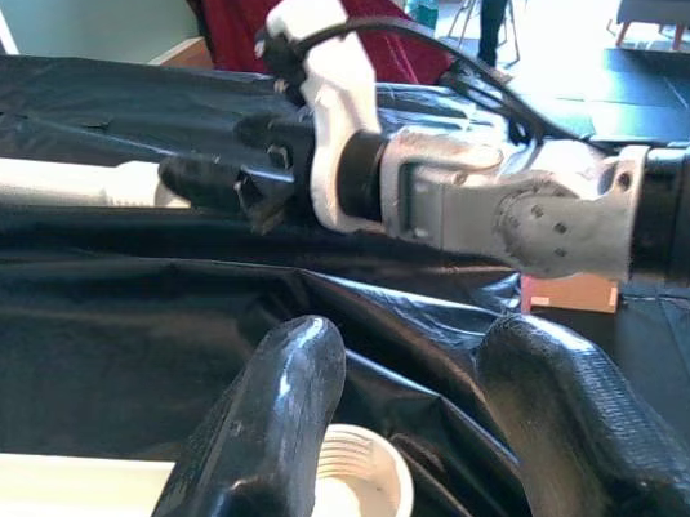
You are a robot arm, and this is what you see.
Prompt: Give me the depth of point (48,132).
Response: 43.1 centimetres

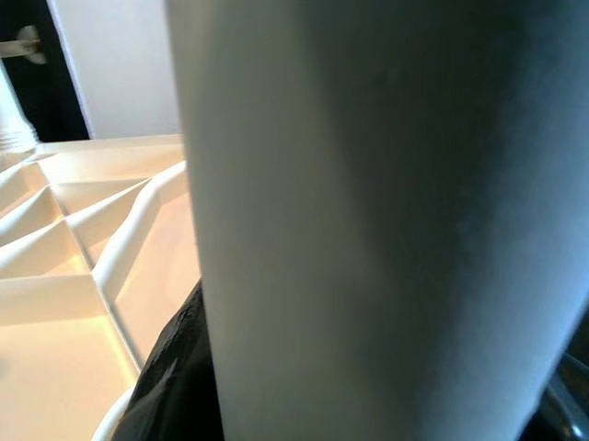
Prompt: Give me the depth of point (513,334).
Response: 5.7 centimetres

